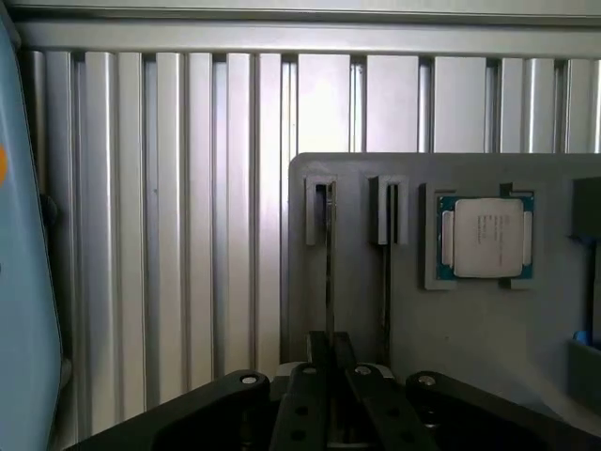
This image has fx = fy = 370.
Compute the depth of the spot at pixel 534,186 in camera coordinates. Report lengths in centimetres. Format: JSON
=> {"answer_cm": 20}
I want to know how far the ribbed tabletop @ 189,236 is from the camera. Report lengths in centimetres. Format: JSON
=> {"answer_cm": 21}
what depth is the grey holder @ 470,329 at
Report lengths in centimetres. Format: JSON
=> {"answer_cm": 21}
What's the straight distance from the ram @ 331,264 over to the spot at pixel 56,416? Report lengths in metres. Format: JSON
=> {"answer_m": 0.18}
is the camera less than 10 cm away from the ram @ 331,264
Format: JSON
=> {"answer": false}
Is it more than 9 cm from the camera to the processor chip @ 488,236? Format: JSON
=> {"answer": true}
